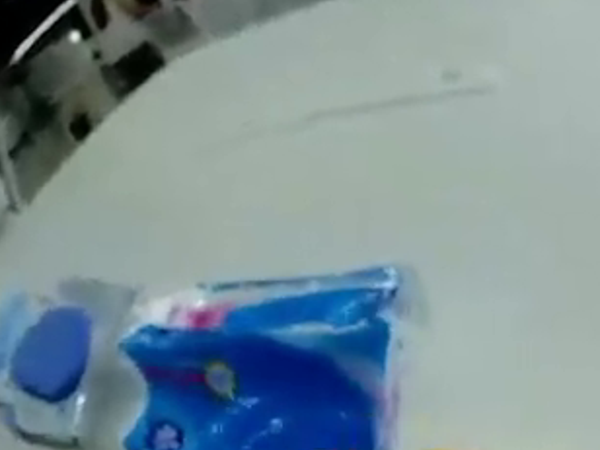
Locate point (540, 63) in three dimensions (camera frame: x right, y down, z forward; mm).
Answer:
(193, -142, 285)

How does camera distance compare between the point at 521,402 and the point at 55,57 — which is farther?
the point at 55,57

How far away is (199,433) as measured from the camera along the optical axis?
0.514 ft

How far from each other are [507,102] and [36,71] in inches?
183.87

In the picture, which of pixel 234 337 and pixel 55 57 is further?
pixel 55 57

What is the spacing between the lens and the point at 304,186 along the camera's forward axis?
27.3 cm

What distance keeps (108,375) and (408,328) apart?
0.555 ft

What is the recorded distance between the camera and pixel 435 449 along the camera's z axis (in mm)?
122

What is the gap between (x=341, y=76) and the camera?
398mm

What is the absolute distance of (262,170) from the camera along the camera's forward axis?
1.027ft

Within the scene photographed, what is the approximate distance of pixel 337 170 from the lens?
271mm

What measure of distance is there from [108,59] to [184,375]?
3315 millimetres

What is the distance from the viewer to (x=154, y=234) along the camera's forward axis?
31.6cm

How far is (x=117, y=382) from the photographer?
21.1cm

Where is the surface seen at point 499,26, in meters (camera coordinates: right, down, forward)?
(0.205, -0.223, 0.374)

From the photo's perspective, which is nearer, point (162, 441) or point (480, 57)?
point (162, 441)

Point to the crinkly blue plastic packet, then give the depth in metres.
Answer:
(267, 380), 0.153 metres

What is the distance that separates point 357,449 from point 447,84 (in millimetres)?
282
